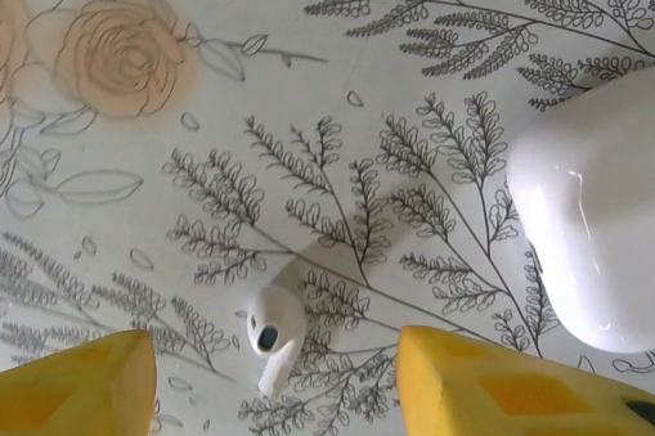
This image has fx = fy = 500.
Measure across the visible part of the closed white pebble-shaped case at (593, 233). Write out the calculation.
Actual size ≈ 5.7 cm
Opposite edges: (593, 89), (593, 346)
Apparent size = 346 - 89 = 257 px
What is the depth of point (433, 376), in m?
0.076
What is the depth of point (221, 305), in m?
0.127
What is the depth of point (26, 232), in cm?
12.3
